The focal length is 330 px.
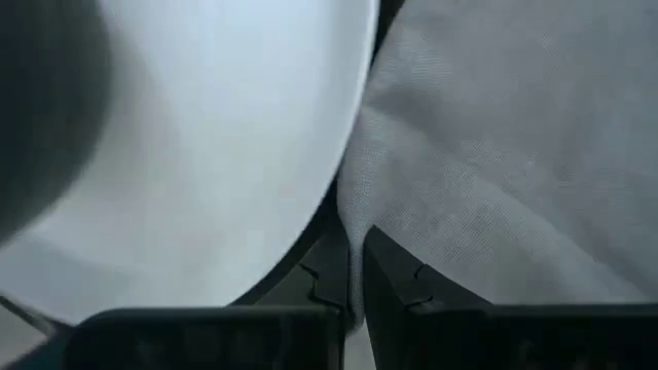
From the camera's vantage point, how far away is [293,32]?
4.08 inches

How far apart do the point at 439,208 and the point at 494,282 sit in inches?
1.19

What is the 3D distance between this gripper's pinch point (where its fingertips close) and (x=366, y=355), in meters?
0.056

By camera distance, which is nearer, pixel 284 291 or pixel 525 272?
pixel 284 291

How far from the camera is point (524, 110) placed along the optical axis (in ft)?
0.322

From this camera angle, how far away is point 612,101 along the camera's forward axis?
91 millimetres

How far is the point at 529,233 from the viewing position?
10.5 cm

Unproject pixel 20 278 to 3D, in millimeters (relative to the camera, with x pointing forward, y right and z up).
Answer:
(139, -129, -39)

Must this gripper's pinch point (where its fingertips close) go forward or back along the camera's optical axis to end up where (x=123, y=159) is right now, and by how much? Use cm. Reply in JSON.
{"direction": "forward", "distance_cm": 2.5}

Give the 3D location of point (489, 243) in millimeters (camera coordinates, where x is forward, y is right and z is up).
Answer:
(106, 52, -18)

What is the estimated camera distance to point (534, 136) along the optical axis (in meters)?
0.100

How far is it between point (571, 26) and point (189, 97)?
119mm

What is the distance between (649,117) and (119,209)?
183mm

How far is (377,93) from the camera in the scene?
0.102 m

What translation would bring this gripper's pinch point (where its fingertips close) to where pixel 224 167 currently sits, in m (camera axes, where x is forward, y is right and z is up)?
(0.014, -0.049, 0.025)

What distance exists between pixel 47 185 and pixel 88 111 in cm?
4.1

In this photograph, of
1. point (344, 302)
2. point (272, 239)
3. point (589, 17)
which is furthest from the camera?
point (272, 239)

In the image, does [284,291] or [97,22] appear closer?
[284,291]

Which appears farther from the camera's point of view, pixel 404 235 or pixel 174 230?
pixel 174 230

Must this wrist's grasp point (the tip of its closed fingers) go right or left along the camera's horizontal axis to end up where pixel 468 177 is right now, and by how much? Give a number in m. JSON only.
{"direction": "right", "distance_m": 0.034}

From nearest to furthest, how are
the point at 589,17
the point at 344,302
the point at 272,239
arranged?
the point at 344,302 → the point at 589,17 → the point at 272,239

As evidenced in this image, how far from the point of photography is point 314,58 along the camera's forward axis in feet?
0.340

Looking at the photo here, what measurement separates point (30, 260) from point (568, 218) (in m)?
0.208

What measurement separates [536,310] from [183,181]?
12.2cm

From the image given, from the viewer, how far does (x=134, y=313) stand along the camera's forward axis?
0.112 feet

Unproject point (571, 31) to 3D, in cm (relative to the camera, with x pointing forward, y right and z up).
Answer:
(8.8, 6.5, 4.1)

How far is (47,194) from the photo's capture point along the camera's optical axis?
0.145 m
